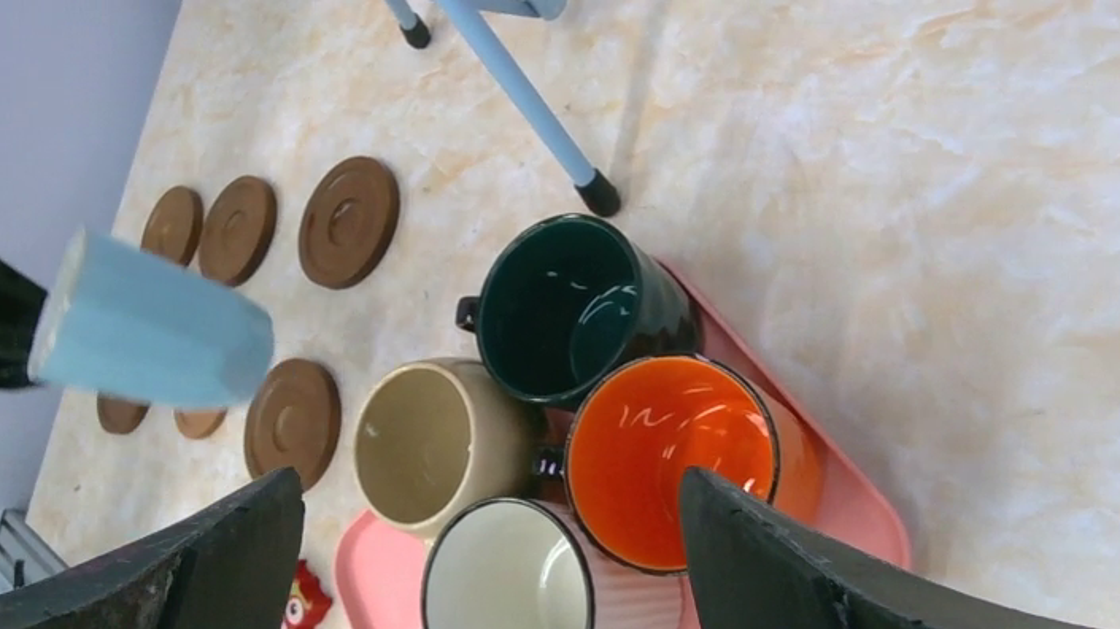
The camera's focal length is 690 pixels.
Question: If the robot clears objects from right to left in the image, which does it pick first, the light blue cup @ (150, 334) or the beige cup @ (450, 436)?
Answer: The beige cup

Question: Suppose a toss meant for the beige cup @ (450, 436) hit the light blue cup @ (150, 334) instead. Did it go wide to the left or right of the target, as seen by the camera?
Answer: Left

